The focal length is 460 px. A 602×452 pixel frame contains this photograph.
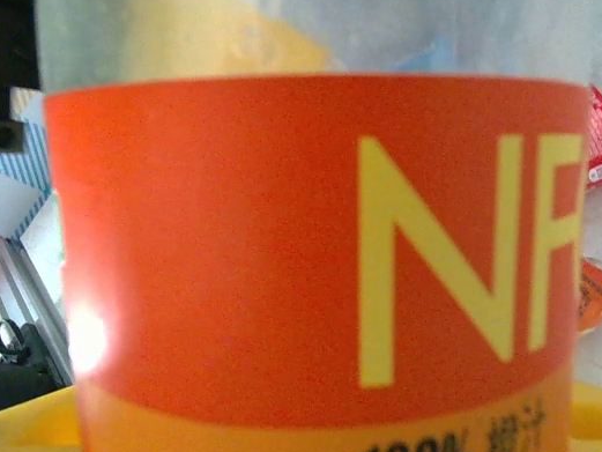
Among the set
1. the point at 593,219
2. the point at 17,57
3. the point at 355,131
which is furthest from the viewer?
the point at 593,219

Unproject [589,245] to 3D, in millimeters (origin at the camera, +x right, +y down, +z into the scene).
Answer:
(173, 12, 263)

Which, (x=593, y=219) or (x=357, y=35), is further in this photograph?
(x=593, y=219)

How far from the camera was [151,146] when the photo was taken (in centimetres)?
4.4

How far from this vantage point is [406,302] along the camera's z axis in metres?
0.044

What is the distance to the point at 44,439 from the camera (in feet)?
0.212

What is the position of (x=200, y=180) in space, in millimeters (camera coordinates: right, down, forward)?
(-9, -4, 43)

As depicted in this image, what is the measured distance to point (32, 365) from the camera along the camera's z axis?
0.503m

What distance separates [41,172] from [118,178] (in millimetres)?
760

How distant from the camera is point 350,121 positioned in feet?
0.136

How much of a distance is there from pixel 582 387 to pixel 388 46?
0.062 m

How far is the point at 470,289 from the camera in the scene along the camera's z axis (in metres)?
0.046

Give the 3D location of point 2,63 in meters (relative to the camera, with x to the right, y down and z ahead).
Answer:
(-0.074, -0.040, 0.113)

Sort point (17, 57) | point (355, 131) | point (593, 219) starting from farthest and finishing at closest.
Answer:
point (593, 219) → point (17, 57) → point (355, 131)

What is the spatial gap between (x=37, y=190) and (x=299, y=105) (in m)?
0.783

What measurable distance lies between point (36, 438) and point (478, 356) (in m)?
0.059

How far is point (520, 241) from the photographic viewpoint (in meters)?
0.049

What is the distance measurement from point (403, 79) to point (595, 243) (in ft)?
0.906

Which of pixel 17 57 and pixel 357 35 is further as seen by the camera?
pixel 17 57

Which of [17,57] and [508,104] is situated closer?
[508,104]

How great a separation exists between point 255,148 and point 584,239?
0.284 metres

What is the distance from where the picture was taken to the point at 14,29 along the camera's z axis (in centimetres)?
11.1

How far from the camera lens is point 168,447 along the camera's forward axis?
0.159 ft
